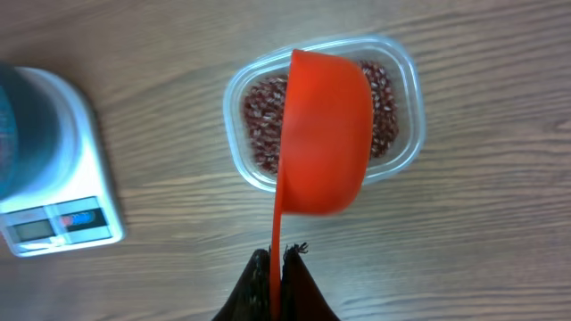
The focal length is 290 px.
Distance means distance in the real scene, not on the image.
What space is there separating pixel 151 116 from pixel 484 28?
358 mm

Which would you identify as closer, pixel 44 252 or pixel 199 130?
pixel 199 130

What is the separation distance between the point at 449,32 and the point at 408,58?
0.099 metres

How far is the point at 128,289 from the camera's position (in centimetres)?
36.8

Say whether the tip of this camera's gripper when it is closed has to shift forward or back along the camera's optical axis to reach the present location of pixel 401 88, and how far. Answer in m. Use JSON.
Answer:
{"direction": "forward", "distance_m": 0.143}

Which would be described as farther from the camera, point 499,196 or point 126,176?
point 126,176

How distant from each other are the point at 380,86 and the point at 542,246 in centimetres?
23.2

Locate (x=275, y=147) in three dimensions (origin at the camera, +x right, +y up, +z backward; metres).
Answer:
(-0.007, 0.011, -0.267)

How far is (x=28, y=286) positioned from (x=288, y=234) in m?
0.369

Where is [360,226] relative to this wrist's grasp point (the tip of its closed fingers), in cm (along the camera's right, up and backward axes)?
(8.4, -3.7, -21.8)

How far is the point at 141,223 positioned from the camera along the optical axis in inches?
13.91

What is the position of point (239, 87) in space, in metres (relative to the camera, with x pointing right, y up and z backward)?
(-0.037, 0.060, -0.244)

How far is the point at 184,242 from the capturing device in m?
0.348

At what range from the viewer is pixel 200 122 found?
1.069ft

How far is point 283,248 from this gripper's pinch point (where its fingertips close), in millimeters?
244

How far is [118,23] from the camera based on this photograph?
12.84 inches

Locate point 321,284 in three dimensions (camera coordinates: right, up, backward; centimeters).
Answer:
(4.4, -14.3, -32.8)

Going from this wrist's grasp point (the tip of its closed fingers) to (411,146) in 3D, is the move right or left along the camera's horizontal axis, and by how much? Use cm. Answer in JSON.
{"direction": "right", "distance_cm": 10.2}

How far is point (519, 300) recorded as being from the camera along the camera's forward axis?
0.296 m

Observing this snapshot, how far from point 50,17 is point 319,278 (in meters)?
0.437

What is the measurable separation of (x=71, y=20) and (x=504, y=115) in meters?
0.480

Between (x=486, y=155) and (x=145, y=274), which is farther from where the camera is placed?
(x=145, y=274)

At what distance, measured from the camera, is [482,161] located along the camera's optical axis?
28.7 centimetres

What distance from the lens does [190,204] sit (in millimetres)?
340

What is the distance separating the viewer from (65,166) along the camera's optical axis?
318mm
